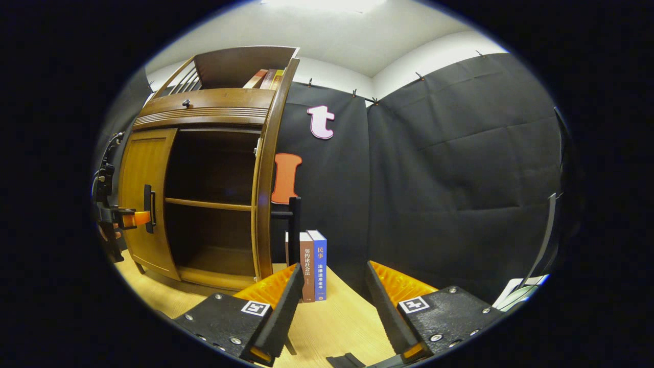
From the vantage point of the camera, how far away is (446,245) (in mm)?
523

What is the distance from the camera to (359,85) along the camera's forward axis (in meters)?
1.786

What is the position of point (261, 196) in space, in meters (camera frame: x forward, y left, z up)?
(0.113, 0.050, -0.007)

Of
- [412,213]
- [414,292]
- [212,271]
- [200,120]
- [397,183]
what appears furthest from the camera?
[397,183]

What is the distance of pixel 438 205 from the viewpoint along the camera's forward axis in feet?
1.986

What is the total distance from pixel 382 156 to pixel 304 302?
96.4cm

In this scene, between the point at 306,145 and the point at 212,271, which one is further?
the point at 306,145

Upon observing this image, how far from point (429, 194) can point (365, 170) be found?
45.3 centimetres

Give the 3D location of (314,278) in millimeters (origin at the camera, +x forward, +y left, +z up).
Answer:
(429, 43, -316)

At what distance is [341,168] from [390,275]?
89.4cm

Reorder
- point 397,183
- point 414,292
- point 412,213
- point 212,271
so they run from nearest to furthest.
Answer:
point 414,292
point 212,271
point 412,213
point 397,183

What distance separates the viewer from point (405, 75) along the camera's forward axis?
121.3cm

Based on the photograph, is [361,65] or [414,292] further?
[361,65]

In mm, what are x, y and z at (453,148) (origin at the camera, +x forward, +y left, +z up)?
(559, -561, 200)

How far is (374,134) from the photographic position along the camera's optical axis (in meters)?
1.050

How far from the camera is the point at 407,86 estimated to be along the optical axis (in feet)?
2.689

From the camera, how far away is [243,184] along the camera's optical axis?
62.7 centimetres

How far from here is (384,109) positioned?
3.335 ft

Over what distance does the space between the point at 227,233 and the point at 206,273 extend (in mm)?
272

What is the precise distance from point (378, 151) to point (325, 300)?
966mm

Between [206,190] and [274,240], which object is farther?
[274,240]

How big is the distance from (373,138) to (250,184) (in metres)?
0.847

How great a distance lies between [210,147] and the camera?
1.613 ft
